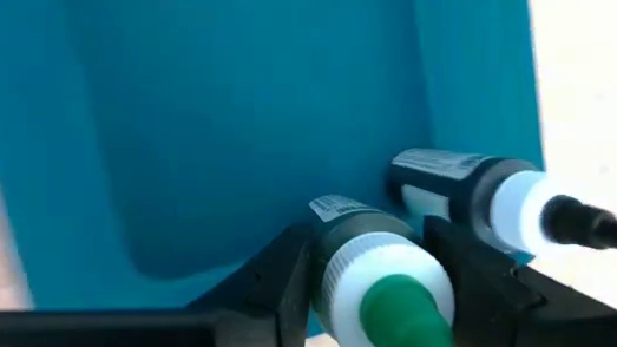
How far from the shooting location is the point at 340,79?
0.197 meters

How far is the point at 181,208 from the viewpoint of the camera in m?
0.185

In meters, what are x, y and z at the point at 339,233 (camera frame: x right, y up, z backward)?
(0.008, -0.014, -0.092)

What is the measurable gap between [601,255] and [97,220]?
315 millimetres

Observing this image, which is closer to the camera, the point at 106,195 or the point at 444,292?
the point at 444,292

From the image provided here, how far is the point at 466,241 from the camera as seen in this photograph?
8.4 centimetres

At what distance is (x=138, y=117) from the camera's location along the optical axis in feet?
0.577

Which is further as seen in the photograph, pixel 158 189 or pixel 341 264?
pixel 158 189

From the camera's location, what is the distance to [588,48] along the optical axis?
234 millimetres

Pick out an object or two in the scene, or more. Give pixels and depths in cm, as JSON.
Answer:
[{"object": "bottle", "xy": [382, 276], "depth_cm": 7.9}]

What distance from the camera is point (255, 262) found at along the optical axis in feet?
0.247

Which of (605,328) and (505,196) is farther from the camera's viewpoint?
(505,196)

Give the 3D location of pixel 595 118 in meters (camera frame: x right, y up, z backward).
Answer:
(0.192, 0.037, -0.243)

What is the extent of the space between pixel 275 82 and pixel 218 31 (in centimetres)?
3.5

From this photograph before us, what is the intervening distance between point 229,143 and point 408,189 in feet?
0.288

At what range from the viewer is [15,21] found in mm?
150

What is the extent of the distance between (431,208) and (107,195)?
0.142 metres

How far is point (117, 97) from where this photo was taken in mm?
173
